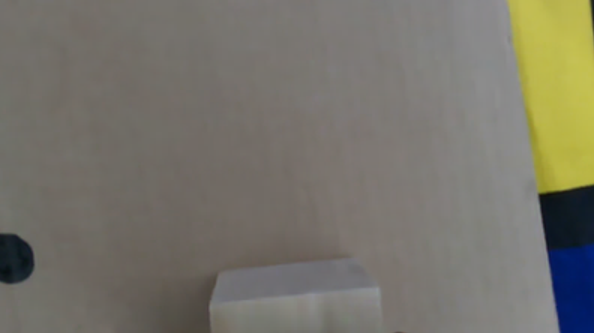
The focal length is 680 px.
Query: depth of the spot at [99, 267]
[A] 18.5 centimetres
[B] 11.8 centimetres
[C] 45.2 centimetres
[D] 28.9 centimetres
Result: D
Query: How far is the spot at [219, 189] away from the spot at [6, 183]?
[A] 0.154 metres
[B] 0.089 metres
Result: B
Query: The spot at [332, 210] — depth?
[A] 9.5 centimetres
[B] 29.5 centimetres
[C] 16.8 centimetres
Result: B
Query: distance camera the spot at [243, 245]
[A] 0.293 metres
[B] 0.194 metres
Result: A
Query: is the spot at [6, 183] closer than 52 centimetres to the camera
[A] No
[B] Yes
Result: B
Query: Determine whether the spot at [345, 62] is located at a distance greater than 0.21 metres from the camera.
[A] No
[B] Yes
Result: B
